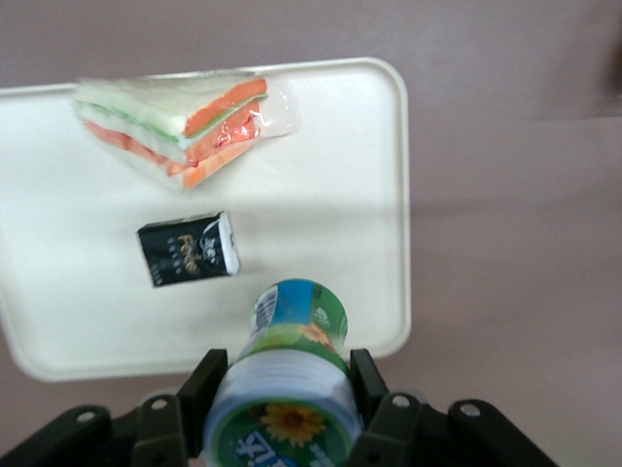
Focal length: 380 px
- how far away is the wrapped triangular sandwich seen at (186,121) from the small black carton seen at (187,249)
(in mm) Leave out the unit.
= 123
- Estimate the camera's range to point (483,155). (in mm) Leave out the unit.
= 325
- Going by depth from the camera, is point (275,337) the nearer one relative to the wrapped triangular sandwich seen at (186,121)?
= Yes.
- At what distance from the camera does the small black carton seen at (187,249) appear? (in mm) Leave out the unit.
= 313
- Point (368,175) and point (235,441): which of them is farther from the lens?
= point (368,175)
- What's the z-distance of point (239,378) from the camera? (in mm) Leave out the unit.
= 122
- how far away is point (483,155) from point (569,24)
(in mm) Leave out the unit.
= 118
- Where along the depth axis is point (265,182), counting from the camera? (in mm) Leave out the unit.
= 329
